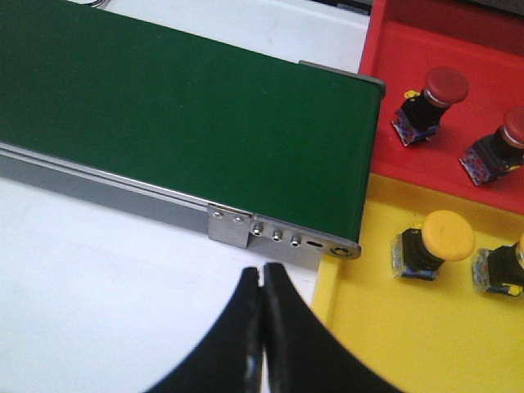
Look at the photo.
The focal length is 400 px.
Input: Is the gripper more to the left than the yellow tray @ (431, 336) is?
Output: yep
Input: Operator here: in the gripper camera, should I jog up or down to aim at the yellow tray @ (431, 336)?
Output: down
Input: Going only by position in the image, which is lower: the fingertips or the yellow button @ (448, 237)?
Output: the fingertips
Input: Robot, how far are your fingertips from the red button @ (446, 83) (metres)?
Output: around 0.301 metres
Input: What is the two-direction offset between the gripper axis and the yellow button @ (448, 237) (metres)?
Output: 0.128 metres right, 0.061 metres down
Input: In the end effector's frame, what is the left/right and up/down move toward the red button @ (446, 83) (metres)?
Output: 0.154 metres right, 0.032 metres up
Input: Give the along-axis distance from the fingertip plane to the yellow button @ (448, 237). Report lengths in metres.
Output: around 0.157 metres
